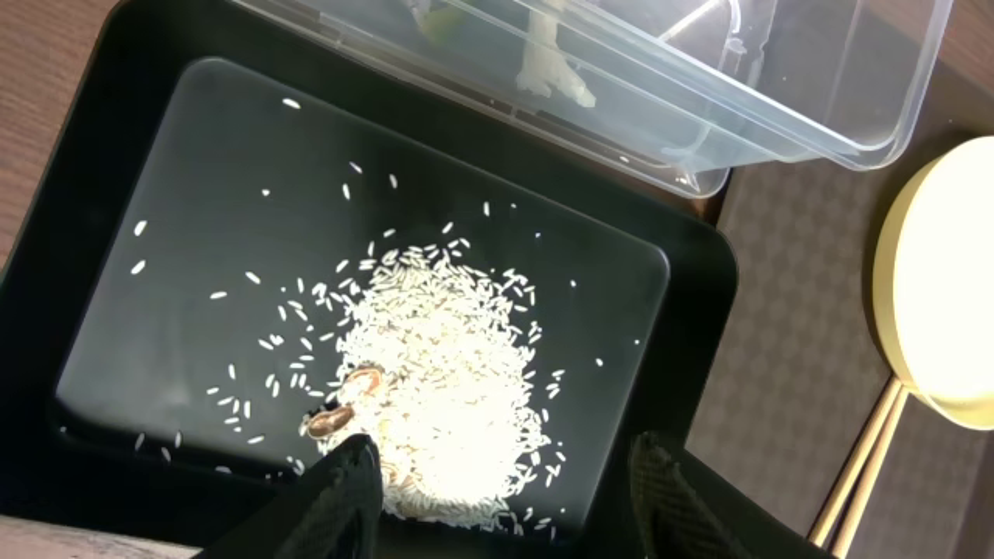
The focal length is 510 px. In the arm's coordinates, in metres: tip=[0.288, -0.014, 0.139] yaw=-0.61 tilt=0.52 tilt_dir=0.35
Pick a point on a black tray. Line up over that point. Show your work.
Black tray: pixel (70, 483)
Spot straight below the gripper: (402, 342)
Gap right in the image ≈ -0.122 m
Gap up in the image ≈ -0.045 m
Image right, in the arm's axes = (cos(yaw), sin(yaw)) = (cos(-0.61), sin(-0.61)) = (0.820, -0.573)
Image up, in the arm's axes = (-sin(yaw), cos(yaw)) = (0.573, 0.820)
Move = gap right · image right + gap up · image up = -0.122 · (0.820, -0.573) + (-0.045) · (0.573, 0.820) = (-0.126, 0.033) m
Goal = tip + move = (0.288, -0.014) + (-0.126, 0.033) = (0.162, 0.019) m
Distance to move = √((-0.126)² + 0.033²) = 0.130 m
Already lined up (within 0.02 m)? 0.130 ≥ 0.02, so no
